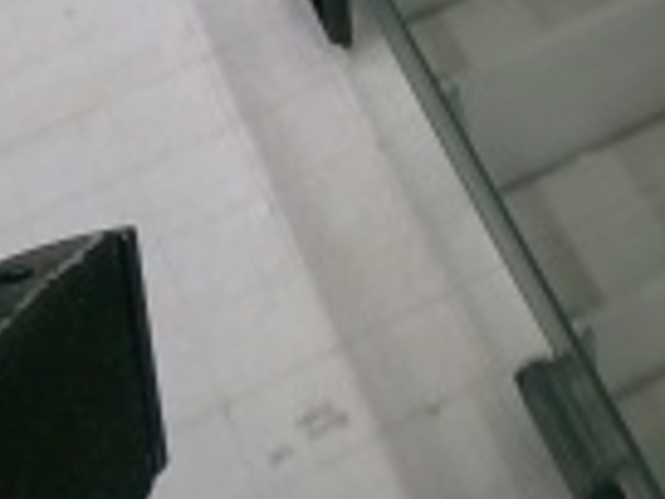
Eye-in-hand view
1. Compute the depth of the surface at [163, 85] in camera coordinates.
247 millimetres
2. If I'm looking through this camera, how far away is the surface at [594, 110]?
200 millimetres
3. Figure out the depth difference between the surface at [349, 467] and the closer surface at [7, 374]
121 millimetres
4. Let me know the depth of the surface at [334, 291].
214 millimetres
5. Is distance camera to the surface at [584, 119] smaller than 100 millimetres? (Y/N)
N
6. Estimate how far from the lens the surface at [510, 36] is.
229 millimetres
7. need distance the surface at [334, 291] to the surface at [163, 85]
67 millimetres
